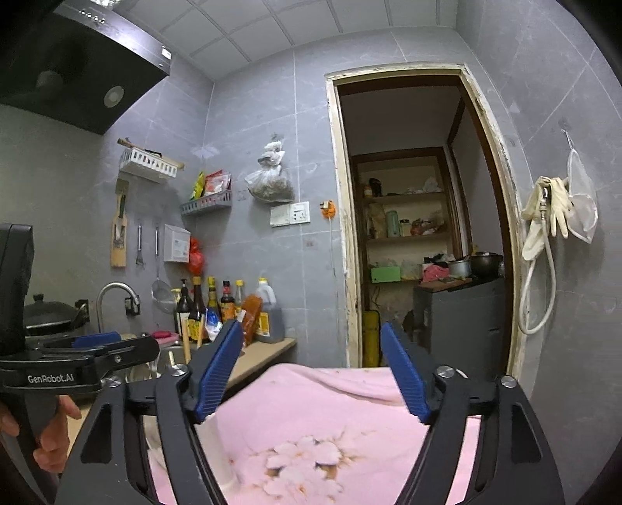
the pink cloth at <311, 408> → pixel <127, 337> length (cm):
71.3
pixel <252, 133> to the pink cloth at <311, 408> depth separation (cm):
67.1
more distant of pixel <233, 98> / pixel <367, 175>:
pixel <367, 175>
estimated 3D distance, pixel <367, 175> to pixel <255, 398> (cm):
220.1
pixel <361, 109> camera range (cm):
152.8
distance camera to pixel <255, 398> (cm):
43.6
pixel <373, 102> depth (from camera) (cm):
142.4
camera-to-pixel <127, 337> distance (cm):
65.1
